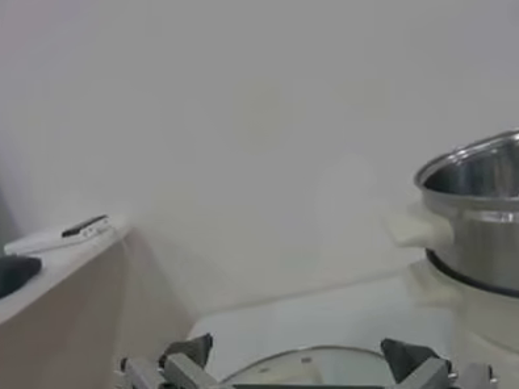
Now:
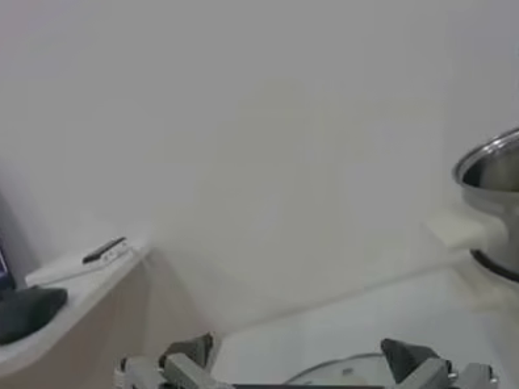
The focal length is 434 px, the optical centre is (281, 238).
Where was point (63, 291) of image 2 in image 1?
[37, 260]
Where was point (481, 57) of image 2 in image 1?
[464, 70]
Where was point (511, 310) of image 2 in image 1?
[456, 309]
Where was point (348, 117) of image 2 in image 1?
[332, 117]
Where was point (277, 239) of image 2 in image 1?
[255, 230]
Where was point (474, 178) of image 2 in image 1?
[435, 183]
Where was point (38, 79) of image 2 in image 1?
[33, 52]
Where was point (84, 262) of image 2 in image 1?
[63, 235]
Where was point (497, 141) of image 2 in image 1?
[462, 151]
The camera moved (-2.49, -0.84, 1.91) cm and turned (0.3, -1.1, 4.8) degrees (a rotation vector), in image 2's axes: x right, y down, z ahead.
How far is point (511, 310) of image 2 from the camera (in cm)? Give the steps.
Match in image 1: (456, 309)
Lens distortion: small
With the camera's turn undone = (456, 309) rotated by (-0.3, 1.1, -4.8) degrees = (471, 297)
Shift in x = 471 - 511 = -40 px
Pixels from centre = 471 - 281 = 190 px
Depth = (focal length × move right - pixels from centre × move ahead) / shift = (434 × (-2.49) - 190 × 1.91) / (-40) = (-1080.66 - 362.9) / (-40) = -1443.56 / (-40) = 36.1 cm
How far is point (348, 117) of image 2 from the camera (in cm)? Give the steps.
Match in image 1: (332, 117)
Lens distortion: small
With the camera's turn undone = (332, 117) rotated by (-0.3, 1.1, -4.8) degrees = (330, 115)
Shift in x = 330 - 348 = -18 px
Pixels from centre = 330 - 281 = 49 px
Depth = (focal length × move right - pixels from centre × move ahead) / shift = (434 × (-2.49) - 49 × 1.91) / (-18) = (-1080.66 - 93.59) / (-18) = -1174.25 / (-18) = 65.2 cm
